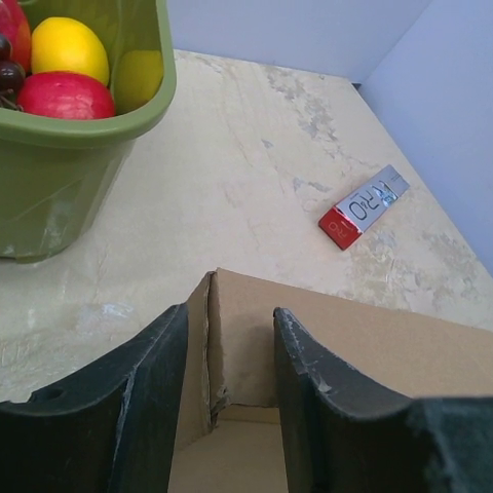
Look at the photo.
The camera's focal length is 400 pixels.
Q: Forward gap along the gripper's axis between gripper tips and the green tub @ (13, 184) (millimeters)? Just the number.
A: 87
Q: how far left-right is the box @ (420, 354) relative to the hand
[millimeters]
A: 89 to the right
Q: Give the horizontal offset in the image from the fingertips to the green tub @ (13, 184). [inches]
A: 4.7 to the left
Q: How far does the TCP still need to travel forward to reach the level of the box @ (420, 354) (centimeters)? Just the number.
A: 0.8
